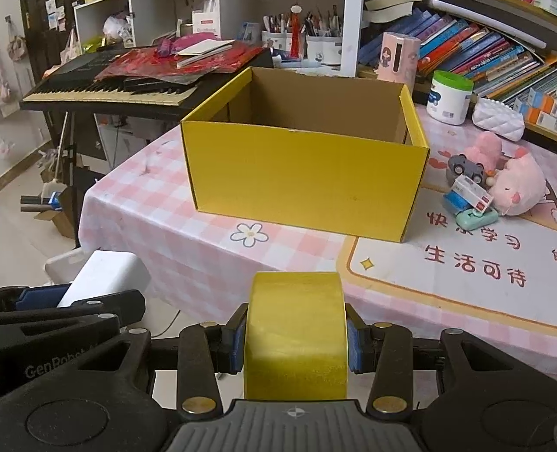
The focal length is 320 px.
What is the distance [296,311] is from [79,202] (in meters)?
1.479

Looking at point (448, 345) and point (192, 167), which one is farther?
point (192, 167)

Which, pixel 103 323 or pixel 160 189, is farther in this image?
pixel 160 189

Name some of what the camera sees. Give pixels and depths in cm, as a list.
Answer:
- open yellow cardboard box (305, 171): 30.9 cm
- yellow tape roll (296, 336): 11.3 cm

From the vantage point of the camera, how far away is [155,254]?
0.411 metres

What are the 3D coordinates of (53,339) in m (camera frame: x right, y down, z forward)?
(-0.068, 0.033, 0.076)

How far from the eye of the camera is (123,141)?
4.293 feet

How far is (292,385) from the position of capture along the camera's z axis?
109mm

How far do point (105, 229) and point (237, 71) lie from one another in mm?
473

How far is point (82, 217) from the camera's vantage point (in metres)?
0.452

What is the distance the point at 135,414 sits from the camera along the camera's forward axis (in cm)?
5.0

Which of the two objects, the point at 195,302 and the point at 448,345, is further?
the point at 195,302

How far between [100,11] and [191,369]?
1591 mm

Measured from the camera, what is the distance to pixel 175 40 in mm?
856

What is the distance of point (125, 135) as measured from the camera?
1.279 m

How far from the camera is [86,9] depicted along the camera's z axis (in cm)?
99.1

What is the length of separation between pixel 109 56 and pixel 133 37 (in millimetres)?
117

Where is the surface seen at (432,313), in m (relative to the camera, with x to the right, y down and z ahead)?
(0.144, 0.082, 0.272)
